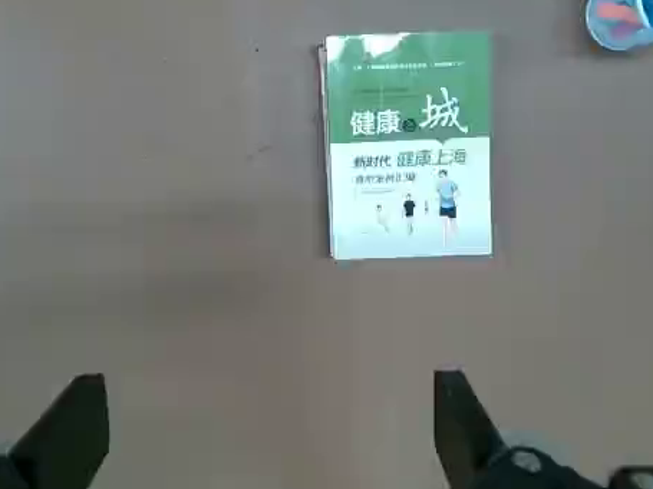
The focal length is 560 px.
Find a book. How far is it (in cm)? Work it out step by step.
Pixel: (408, 124)
Edges: (404, 32), (411, 256)
Apparent span = √((411 − 404)² + (256 − 32)²) = 224 px
True span ≈ 24.0 cm
Depth = focal length × true span ÷ apparent span = 560 × 24.0 ÷ 224 = 60.0 cm
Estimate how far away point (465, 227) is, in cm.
60.7
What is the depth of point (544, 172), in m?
0.643
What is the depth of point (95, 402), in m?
0.136
